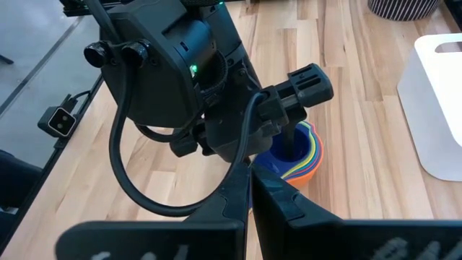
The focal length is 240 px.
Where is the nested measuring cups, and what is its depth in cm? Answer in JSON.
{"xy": [302, 160], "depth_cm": 28.7}
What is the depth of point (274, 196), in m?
0.072
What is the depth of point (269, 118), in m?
0.193
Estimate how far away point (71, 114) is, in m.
0.472
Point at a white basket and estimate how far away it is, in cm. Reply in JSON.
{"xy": [440, 108], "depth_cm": 27.2}
